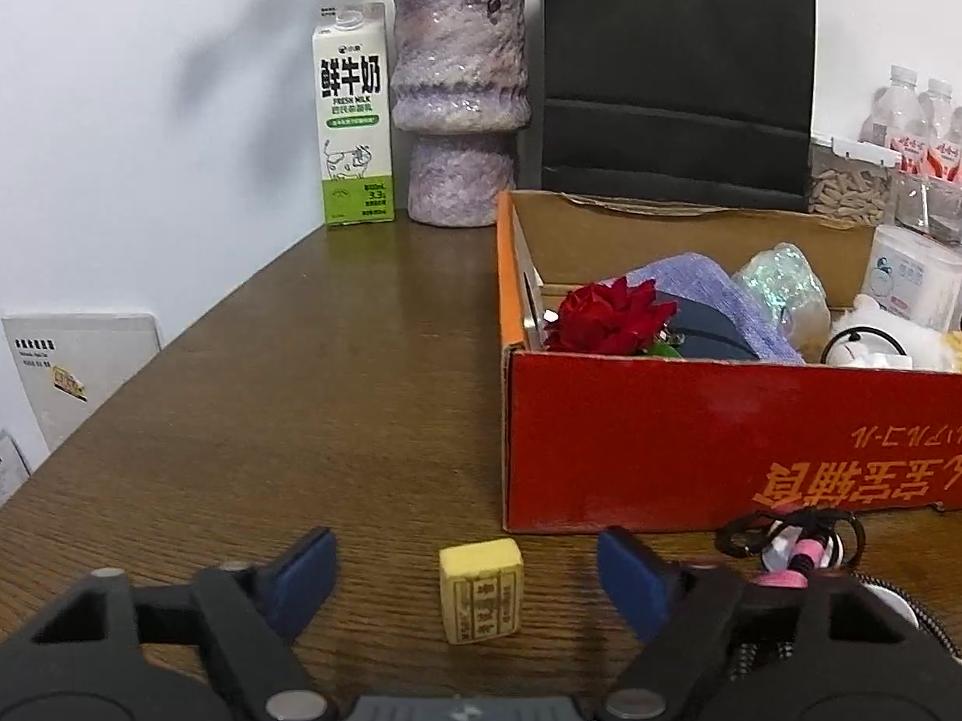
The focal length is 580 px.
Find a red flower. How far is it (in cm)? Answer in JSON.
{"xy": [617, 318], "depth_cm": 21.3}
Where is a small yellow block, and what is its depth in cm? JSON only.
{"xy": [479, 577], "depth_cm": 14.5}
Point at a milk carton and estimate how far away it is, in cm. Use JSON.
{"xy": [349, 37], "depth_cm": 47.7}
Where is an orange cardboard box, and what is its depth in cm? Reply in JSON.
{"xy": [638, 443], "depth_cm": 17.0}
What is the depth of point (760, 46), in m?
0.403
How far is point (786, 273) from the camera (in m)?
0.283
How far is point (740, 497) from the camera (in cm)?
18.0
